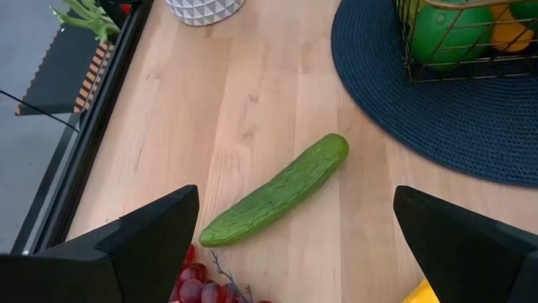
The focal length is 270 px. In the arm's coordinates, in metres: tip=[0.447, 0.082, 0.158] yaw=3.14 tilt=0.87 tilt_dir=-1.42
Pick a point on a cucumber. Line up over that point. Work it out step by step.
Cucumber: at (294, 184)
Where the gripper would land: (315, 258)
Offset right in the image ≈ -0.012 m
Offset up in the image ≈ 0.058 m
Image right, in the arm's axes = (cos(yaw), sin(yaw)) = (cos(3.14), sin(3.14)) = (-1.000, 0.002)
Image up, in the arm's axes = (-sin(yaw), cos(yaw)) = (-0.002, -1.000)
Move = offset right × image right + offset up × image up = -0.012 × (-1.000, 0.002) + 0.058 × (-0.002, -1.000) = (0.012, -0.058) m
Target = tip + move = (0.447, 0.082) + (0.012, -0.058) = (0.459, 0.024) m
Distance to move = √(0.012² + (-0.058)²) = 0.059 m
Lined up before moving (within 0.02 m)? 0.059 ≥ 0.02, so no
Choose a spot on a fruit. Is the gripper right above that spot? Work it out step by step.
Fruit: at (434, 19)
Where the gripper would land: (315, 258)
Offset right in the image ≈ 0.122 m
Offset up in the image ≈ 0.177 m
Image right, in the arm's axes = (cos(yaw), sin(yaw)) = (cos(3.14), sin(3.14)) = (-1.000, 0.002)
Image up, in the arm's axes = (-sin(yaw), cos(yaw)) = (-0.002, -1.000)
Move = offset right × image right + offset up × image up = 0.122 × (-1.000, 0.002) + 0.177 × (-0.002, -1.000) = (-0.122, -0.177) m
Target = tip + move = (0.447, 0.082) + (-0.122, -0.177) = (0.325, -0.095) m
Distance to move = √((-0.122)² + (-0.177)²) = 0.215 m
Lined up (within 0.02 m)? 0.215 ≥ 0.02, so no
